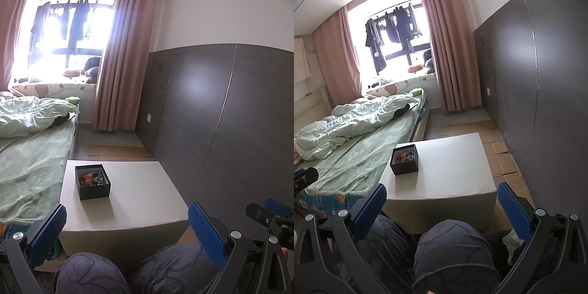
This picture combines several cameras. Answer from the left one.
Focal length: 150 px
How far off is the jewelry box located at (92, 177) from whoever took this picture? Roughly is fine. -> I'd estimate 52 cm.
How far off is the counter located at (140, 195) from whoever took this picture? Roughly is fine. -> I'd estimate 53 cm.
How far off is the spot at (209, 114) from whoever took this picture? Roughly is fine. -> I'd estimate 91 cm.
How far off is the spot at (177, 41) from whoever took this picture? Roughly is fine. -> I'd estimate 125 cm.
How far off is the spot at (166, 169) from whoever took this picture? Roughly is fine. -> I'd estimate 140 cm.
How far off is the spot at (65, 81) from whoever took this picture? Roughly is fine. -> I'd estimate 176 cm.
